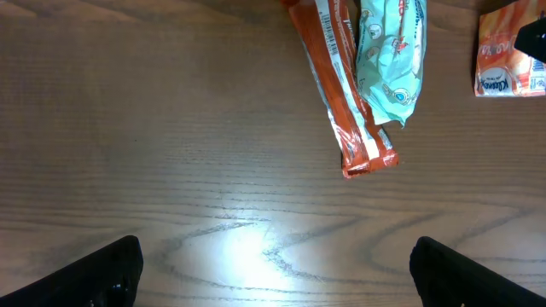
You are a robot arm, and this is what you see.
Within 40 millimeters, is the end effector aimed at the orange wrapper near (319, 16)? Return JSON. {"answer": false}
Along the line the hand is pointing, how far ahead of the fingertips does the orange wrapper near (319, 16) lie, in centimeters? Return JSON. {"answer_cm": 16.8}
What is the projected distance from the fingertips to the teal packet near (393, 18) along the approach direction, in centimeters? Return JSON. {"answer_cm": 15.9}
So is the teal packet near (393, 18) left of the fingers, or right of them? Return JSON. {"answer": "right"}
